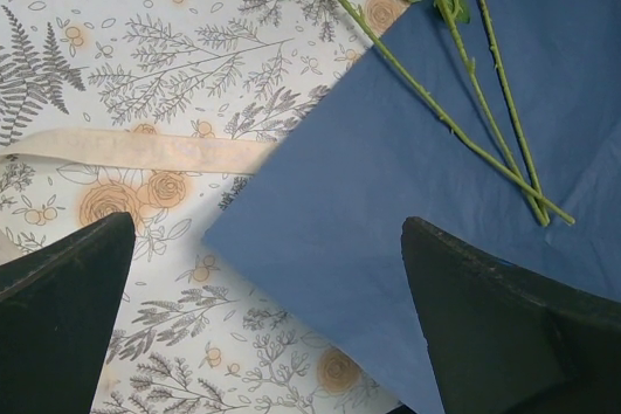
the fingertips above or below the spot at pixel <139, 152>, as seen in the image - below
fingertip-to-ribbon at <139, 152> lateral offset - left: 9.1 cm
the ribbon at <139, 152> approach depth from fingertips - 13.3 cm
